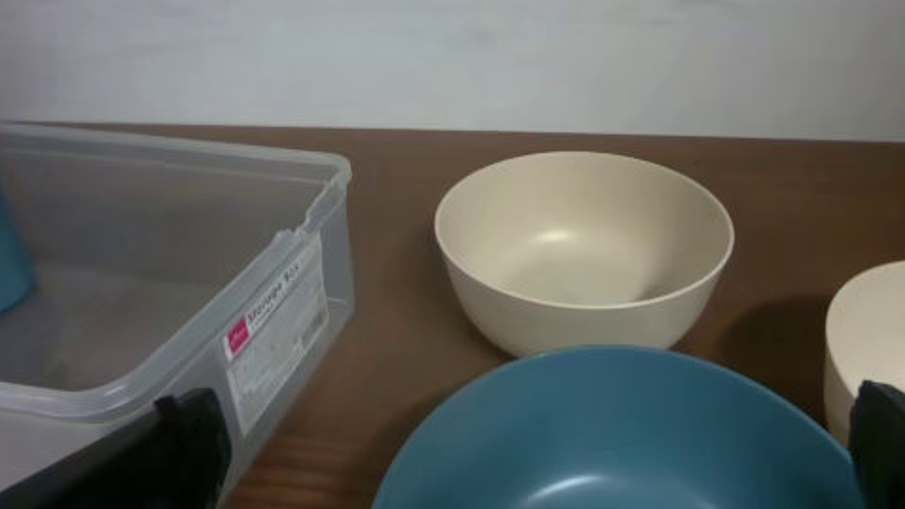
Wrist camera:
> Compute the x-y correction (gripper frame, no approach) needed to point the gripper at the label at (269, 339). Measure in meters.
0.112m left; 0.097m down
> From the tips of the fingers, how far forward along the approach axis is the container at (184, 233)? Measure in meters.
0.262m
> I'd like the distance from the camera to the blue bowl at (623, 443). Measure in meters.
0.263m
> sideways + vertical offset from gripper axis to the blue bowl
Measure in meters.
0.043m right; 0.135m down
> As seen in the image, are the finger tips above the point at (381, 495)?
yes
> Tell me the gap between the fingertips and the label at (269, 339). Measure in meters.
0.207m
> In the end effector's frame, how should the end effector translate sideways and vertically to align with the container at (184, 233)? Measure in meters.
0.211m left; 0.107m down
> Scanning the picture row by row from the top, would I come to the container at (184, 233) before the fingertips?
yes
